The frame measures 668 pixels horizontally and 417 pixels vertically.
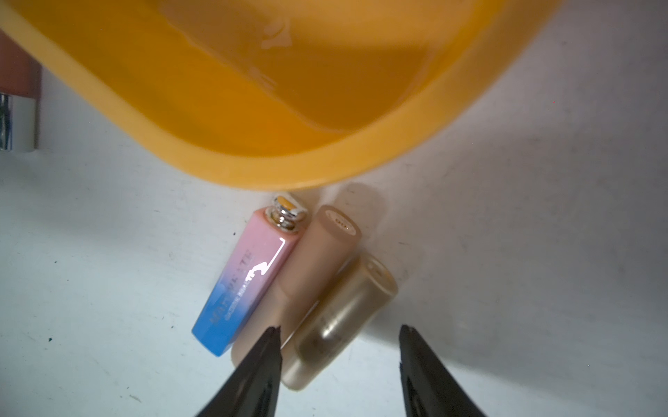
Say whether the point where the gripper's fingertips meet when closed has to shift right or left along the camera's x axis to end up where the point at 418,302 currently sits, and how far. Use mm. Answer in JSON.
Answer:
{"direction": "right", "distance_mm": 36}

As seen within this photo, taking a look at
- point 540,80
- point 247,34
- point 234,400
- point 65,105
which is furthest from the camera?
point 65,105

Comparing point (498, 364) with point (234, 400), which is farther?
point (498, 364)

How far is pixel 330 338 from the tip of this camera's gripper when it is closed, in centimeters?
0.4

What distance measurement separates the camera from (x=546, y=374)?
96mm

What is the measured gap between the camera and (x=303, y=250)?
3.78 inches

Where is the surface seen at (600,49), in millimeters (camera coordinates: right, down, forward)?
(88, -49, 78)

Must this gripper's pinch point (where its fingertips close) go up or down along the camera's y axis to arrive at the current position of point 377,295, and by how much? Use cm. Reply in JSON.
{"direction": "up", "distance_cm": 1.8}

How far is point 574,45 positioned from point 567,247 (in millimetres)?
66

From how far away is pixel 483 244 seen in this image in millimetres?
95

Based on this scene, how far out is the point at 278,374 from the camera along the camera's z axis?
9.4 cm

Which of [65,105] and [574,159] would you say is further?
[65,105]

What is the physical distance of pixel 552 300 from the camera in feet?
0.302

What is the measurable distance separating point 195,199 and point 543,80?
159 mm

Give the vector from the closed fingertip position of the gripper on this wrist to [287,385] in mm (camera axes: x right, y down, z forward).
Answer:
(-22, 24, 9)

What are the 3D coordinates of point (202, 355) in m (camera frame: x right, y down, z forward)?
(-0.080, 0.083, 0.140)

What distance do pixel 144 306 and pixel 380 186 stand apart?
0.160 metres

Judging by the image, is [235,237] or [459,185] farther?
[235,237]

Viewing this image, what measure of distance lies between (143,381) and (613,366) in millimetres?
249

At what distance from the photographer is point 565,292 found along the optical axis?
3.56 inches

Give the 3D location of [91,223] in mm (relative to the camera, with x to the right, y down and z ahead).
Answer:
(-153, 10, 146)

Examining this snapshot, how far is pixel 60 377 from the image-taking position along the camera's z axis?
0.177 m

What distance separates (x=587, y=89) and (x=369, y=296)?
103 millimetres

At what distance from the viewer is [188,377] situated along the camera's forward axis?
0.475 feet

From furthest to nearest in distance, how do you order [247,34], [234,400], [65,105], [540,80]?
[65,105] > [247,34] > [540,80] > [234,400]

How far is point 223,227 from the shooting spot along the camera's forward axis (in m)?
0.123

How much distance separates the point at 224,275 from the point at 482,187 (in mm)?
114
